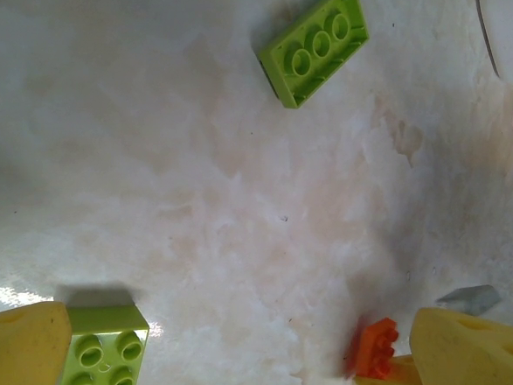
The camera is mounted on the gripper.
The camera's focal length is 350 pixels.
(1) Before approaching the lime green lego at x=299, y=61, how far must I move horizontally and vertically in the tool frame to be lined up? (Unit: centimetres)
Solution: right 2.9 and up 5.7
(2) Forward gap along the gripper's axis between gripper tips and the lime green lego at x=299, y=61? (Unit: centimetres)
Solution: 11.3
